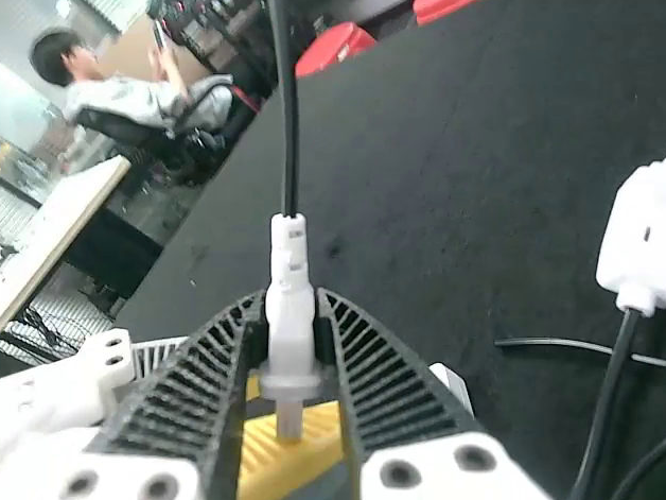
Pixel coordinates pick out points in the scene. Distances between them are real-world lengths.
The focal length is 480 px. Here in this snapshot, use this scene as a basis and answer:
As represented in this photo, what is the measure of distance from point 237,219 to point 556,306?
0.444m

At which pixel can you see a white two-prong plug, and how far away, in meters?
(288,313), 0.118 meters

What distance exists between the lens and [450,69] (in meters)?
0.437

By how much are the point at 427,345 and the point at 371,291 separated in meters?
0.072

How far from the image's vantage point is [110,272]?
189.6 centimetres

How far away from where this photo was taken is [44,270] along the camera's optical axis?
4.783 feet

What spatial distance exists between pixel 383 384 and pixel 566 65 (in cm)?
30.8

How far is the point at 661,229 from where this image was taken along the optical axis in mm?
182

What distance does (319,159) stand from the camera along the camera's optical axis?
20.88 inches

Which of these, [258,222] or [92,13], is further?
[92,13]

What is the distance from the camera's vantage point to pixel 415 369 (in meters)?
0.100

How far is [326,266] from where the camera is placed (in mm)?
387

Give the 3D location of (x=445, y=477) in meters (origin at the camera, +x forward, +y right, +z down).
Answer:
(0.075, 0.017, 0.035)

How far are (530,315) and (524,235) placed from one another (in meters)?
0.051

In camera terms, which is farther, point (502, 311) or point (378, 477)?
point (502, 311)

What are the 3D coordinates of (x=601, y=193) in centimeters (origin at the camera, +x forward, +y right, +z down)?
(24.4, 13.4, -2.8)

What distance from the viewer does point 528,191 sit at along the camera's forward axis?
28.0 centimetres

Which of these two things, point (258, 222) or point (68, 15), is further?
point (68, 15)
